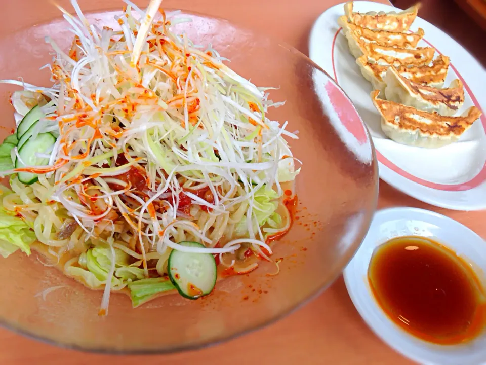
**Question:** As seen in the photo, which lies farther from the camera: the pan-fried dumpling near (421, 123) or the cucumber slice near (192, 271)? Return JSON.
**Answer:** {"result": "pan-fried dumpling"}

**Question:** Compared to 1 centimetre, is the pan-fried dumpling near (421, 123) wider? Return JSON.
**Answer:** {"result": true}

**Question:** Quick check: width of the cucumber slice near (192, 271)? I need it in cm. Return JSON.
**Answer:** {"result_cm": 3.4}

